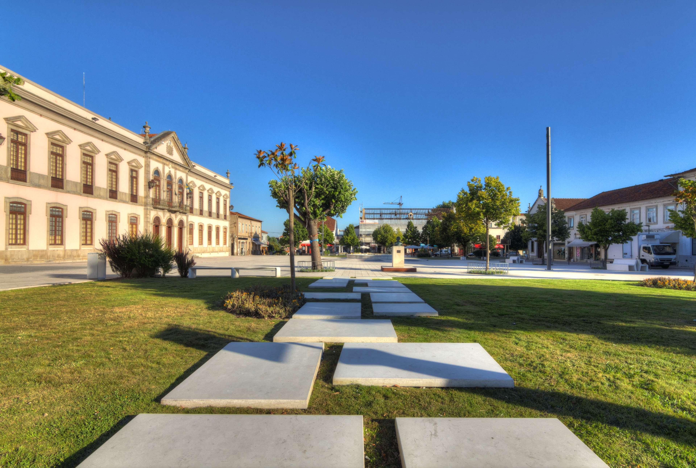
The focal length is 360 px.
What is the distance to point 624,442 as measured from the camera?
2486 mm

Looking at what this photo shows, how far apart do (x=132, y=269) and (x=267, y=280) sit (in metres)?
5.88

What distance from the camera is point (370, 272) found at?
2033cm

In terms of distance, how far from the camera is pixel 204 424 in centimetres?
256

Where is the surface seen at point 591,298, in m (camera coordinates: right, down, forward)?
(6.53, 1.75, 9.55)

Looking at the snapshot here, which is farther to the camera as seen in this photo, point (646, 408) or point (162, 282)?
point (162, 282)

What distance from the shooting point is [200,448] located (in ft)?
7.36

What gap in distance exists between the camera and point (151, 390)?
3.30 metres

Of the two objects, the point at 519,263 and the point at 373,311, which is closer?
the point at 373,311

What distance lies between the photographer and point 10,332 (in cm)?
536

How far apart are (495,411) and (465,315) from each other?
4.29 meters

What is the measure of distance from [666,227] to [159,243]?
40.5 metres

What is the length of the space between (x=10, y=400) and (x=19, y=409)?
0.94 ft

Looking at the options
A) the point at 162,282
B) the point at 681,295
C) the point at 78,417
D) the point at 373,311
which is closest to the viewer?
the point at 78,417

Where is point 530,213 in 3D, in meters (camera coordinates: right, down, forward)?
(24.23, -2.70, 47.31)

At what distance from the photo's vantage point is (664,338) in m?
5.34

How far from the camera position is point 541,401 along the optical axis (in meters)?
3.12

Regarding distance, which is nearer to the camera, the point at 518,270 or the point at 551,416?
the point at 551,416

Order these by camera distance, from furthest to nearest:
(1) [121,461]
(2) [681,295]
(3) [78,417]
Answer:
1. (2) [681,295]
2. (3) [78,417]
3. (1) [121,461]

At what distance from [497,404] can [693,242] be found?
1524 inches

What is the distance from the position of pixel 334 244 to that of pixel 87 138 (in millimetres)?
52022

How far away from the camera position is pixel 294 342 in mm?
4918

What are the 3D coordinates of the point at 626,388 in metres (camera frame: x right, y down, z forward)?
(2.68, 1.48, 3.43)
